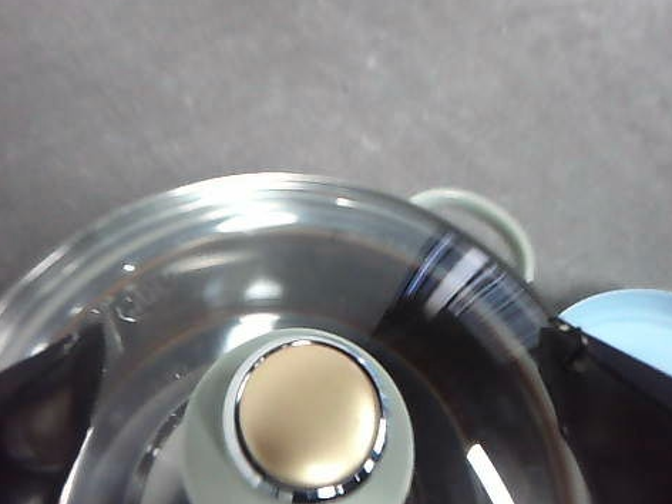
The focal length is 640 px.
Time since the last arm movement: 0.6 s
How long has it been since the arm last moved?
It has been 0.6 s since the arm last moved.
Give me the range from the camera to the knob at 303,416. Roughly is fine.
18cm
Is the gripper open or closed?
The gripper is open, with its two dark fingers far apart.
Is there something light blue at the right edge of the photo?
Yes, part of a light blue object shows at the right edge.
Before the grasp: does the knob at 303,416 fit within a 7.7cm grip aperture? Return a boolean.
True
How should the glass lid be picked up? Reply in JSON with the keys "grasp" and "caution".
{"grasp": "Hold it by the knob in the middle and lift straight up.", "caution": "Keep it level and set it down gently, since glass can break."}
